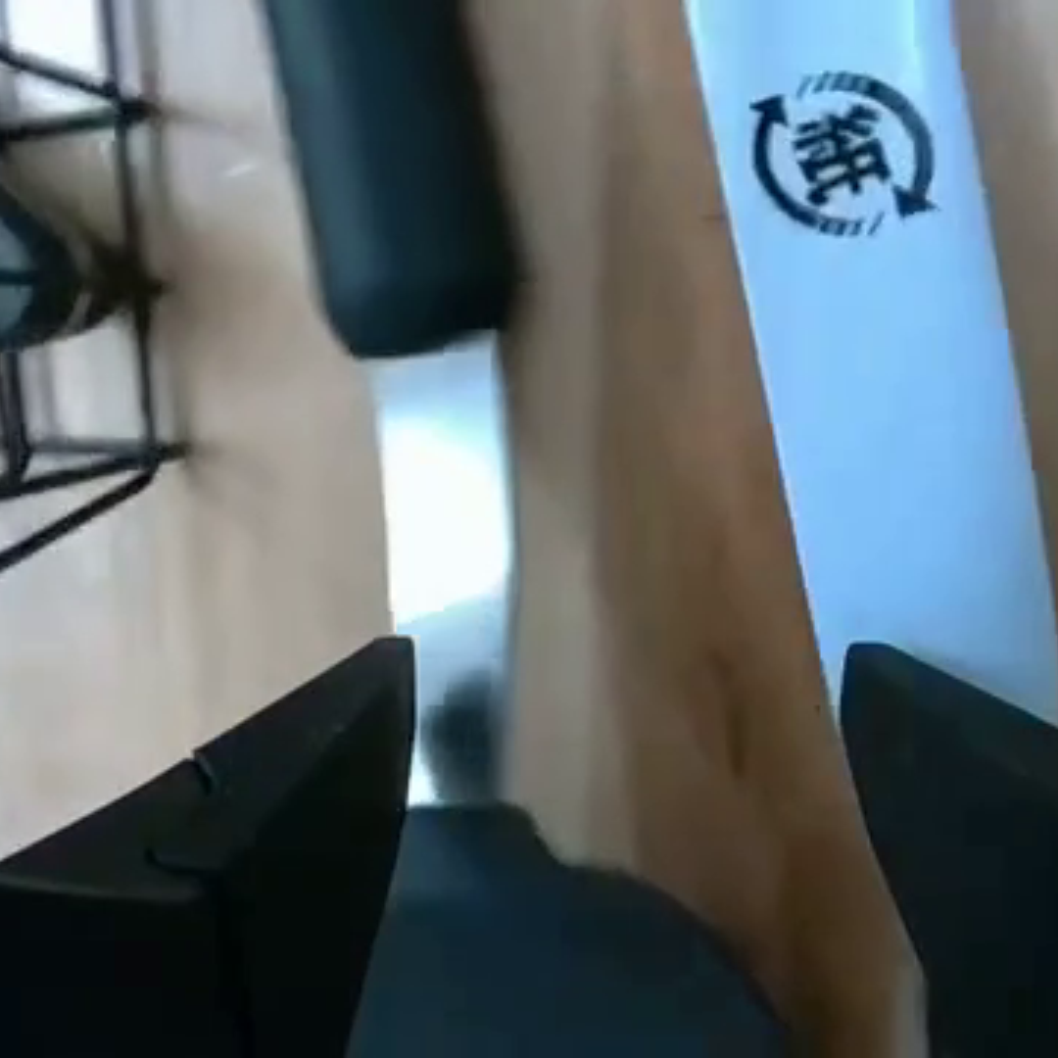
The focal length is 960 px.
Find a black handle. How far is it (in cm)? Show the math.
Position in the image: (398, 163)
Endpoints: (302, 184), (492, 146)
Apparent span = √((492 − 302)² + (184 − 146)²) = 194 px
Physical span ≈ 2.4 cm
Distance from the camera = focal length × physical span / apparent span = 960 × 2.4 / 194 = 11.9 cm
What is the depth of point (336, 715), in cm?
8.4
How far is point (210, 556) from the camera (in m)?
0.156
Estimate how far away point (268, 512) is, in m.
0.150
